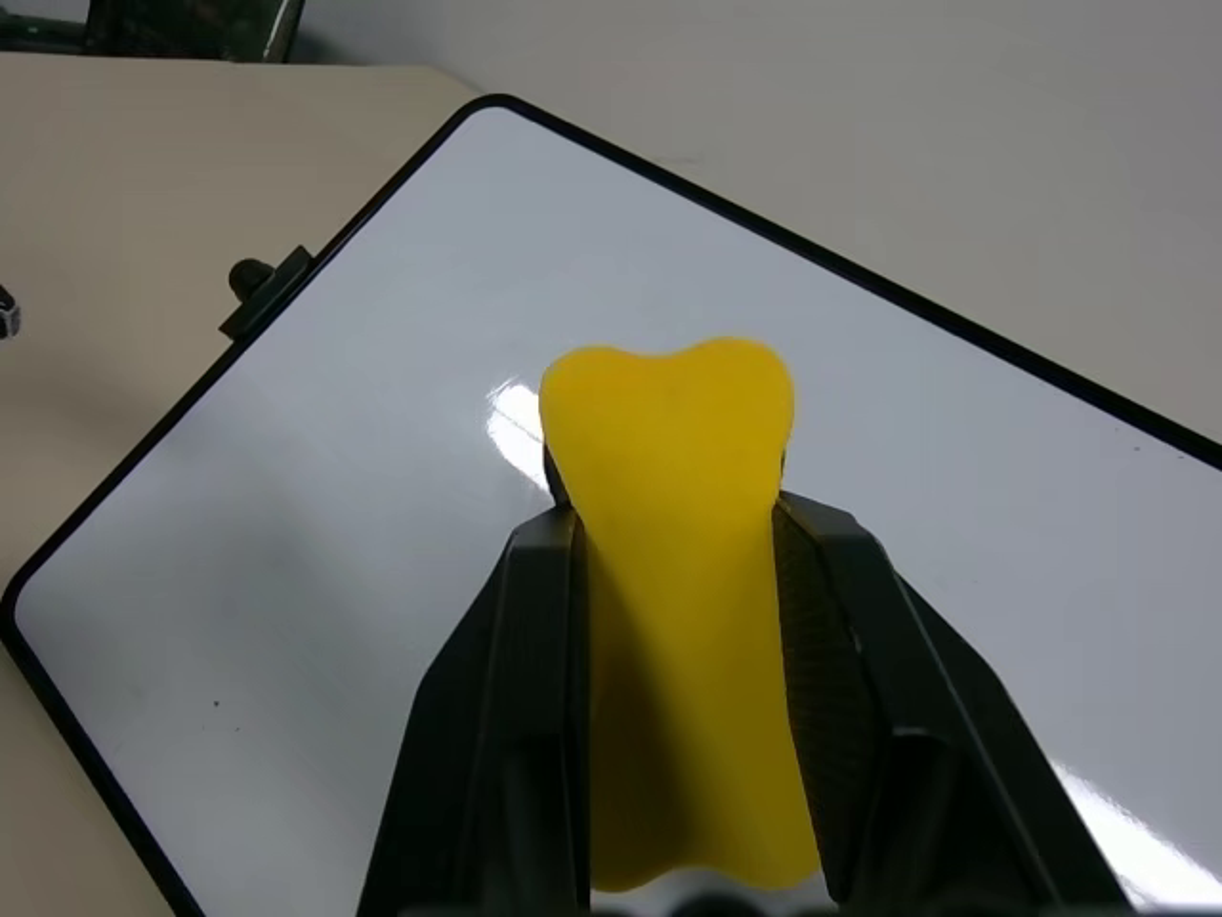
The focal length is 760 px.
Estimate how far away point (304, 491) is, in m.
0.190
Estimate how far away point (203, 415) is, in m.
0.207
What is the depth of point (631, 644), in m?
0.092
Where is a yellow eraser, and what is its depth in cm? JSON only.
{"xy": [669, 444], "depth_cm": 10.0}
